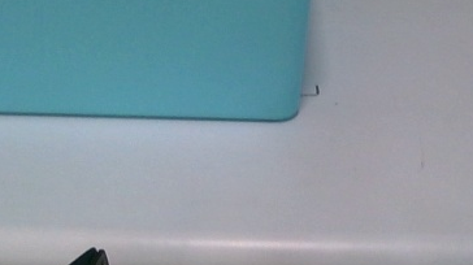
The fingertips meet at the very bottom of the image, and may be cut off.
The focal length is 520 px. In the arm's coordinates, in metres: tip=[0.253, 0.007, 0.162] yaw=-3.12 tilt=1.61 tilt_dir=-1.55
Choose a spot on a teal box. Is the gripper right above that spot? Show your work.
Teal box: at (107, 8)
Where the gripper would land: below the picture
Offset right in the picture ≈ -0.089 m
Offset up in the picture ≈ 0.191 m
Picture right, in the arm's axes = (cos(yaw), sin(yaw)) = (cos(-3.12), sin(-3.12)) = (-1.000, -0.022)
Picture up, in the arm's axes = (-sin(yaw), cos(yaw)) = (0.022, -1.000)
Move = offset right × picture right + offset up × picture up = -0.089 × (-1.000, -0.022) + 0.191 × (0.022, -1.000) = (0.093, -0.189) m
Goal = tip + move = (0.253, 0.007) + (0.093, -0.189) = (0.346, -0.182) m
Length of the move = √(0.093² + (-0.189)²) = 0.211 m
Lined up (within 0.02 m)? 0.211 ≥ 0.02, so no
